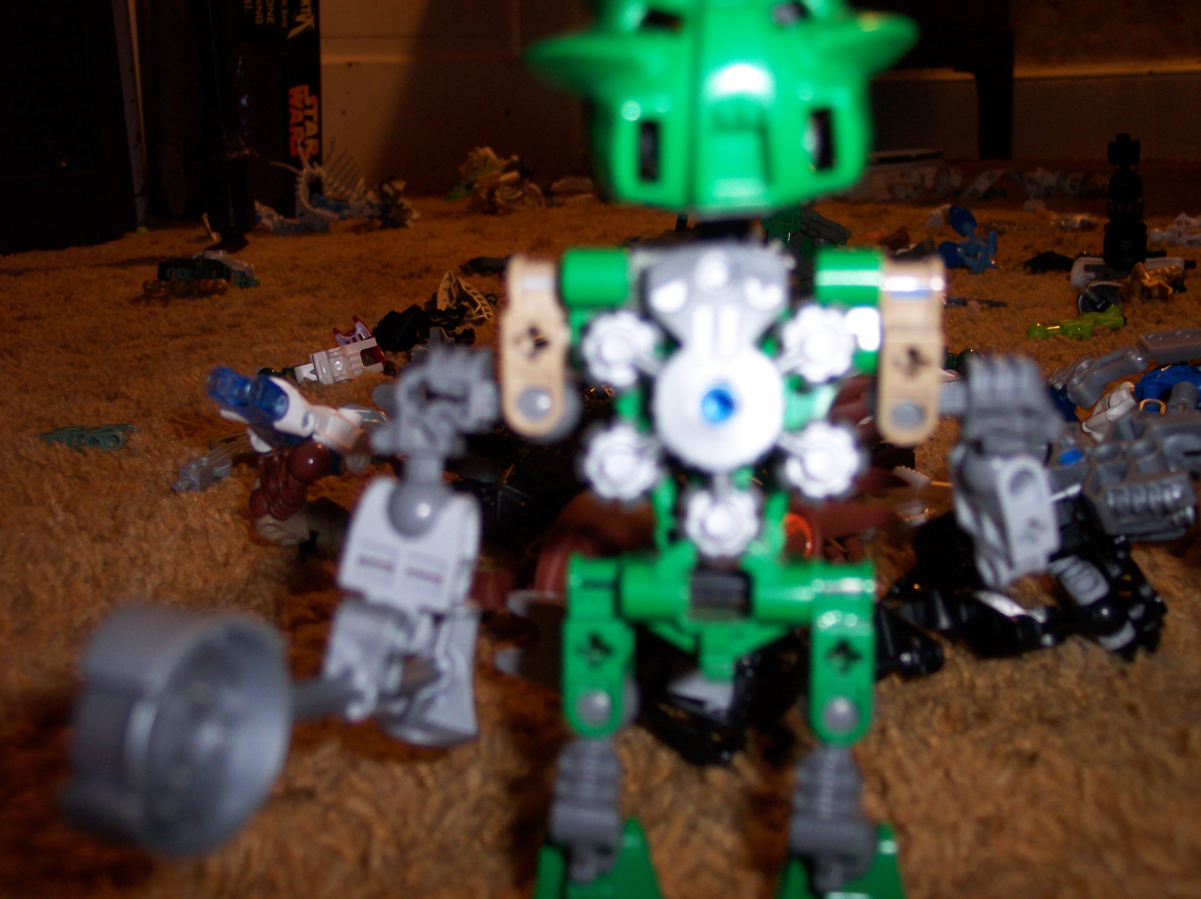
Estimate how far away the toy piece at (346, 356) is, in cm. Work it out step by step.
Edge pixels: (297, 381), (372, 335)
Real size: about 3.9 cm
Size in pixels = sqrt((372 - 297)^2 + (381 - 335)^2) = 88 px
Focal length: about 1320 px
Distance = focal length * real size / size in pixels = 1320 * 3.9 / 88 = 58.5 cm
